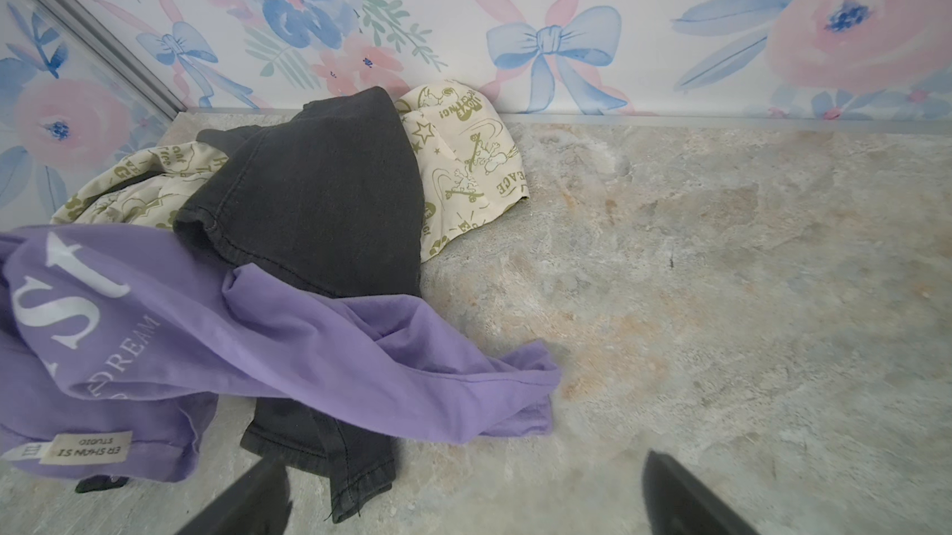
Prompt: How far is the cream printed fabric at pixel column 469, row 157 beyond where the jaws currently end, along the gripper axis? In centimeters, please.
Response: 37.5cm

Prompt: Robot self-check: advance 10cm in gripper direction; still short of the charcoal garment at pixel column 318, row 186?
Response: yes

Prompt: Work out how far left or right the cloth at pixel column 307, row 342 is from the claw. In centimeters, please.
Response: 10.4cm to the left

Prompt: how far left-right is the charcoal garment relative to the hand
In centimeters, please.
Response: 13.5cm to the left

Prompt: lateral delta fingertips to the cream printed fabric
In centimeters, please.
Response: 0.5cm to the right

Prompt: Report the distance the cloth lies ahead of the fingertips along the gripper's heading. In centimeters, please.
Response: 13.8cm

